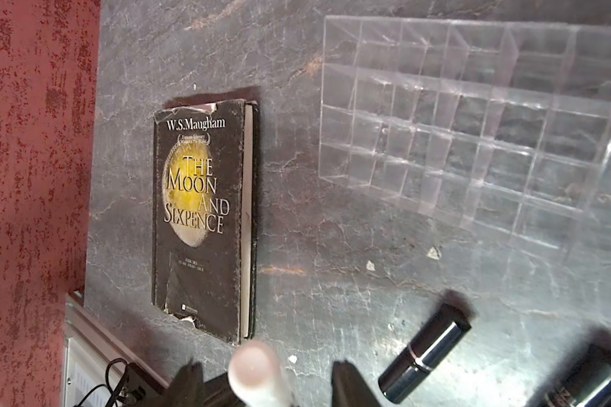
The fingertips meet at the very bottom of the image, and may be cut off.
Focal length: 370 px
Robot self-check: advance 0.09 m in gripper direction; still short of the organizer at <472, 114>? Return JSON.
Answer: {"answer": true}
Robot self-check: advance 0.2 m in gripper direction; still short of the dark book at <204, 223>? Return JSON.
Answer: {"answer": true}
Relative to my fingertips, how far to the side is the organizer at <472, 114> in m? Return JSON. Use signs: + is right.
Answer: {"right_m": 0.134}
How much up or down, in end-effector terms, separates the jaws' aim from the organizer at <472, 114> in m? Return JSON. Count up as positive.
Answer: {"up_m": 0.016}
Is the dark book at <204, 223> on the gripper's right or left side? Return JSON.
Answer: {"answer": "left"}
